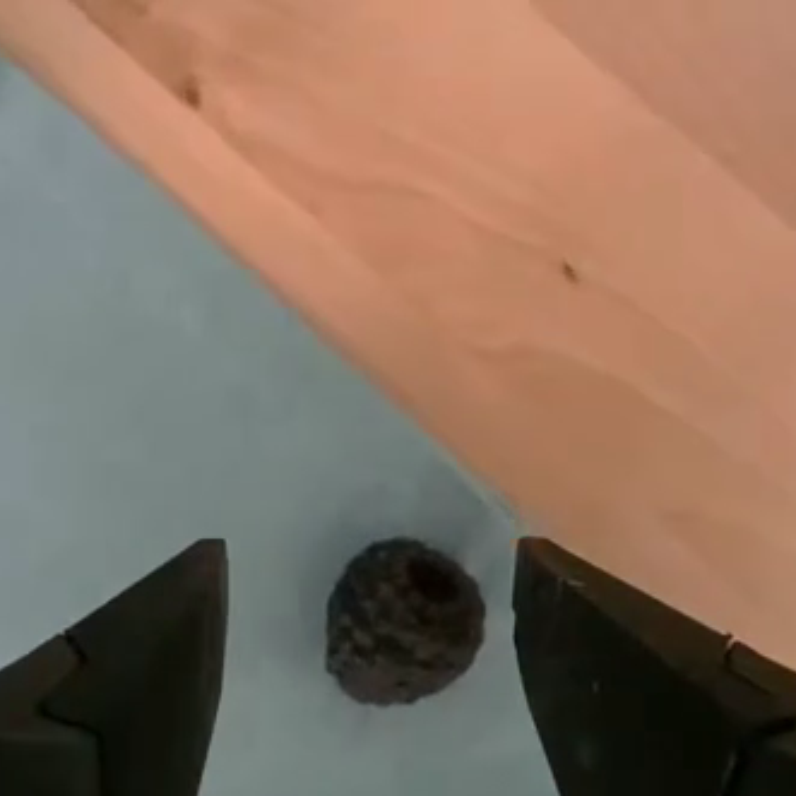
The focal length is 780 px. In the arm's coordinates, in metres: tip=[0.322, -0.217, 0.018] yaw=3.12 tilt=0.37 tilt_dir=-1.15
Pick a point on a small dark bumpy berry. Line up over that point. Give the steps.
Small dark bumpy berry: pixel (405, 619)
Spot straight below the gripper: (381, 569)
Gap right in the image ≈ 0.004 m
Gap up in the image ≈ -0.006 m
Image right, in the arm's axes = (cos(yaw), sin(yaw)) = (cos(3.12), sin(3.12)) = (-1.000, 0.022)
Image up, in the arm's axes = (-sin(yaw), cos(yaw)) = (-0.022, -1.000)
Move = gap right × image right + gap up × image up = 0.004 × (-1.000, 0.022) + (-0.006) × (-0.022, -1.000) = (-0.004, 0.006) m
Target = tip + move = (0.322, -0.217) + (-0.004, 0.006) = (0.318, -0.211) m
Distance to move = √((-0.004)² + 0.006²) = 0.007 m
Already lined up (within 0.02 m)? 0.007 < 0.02, so yes
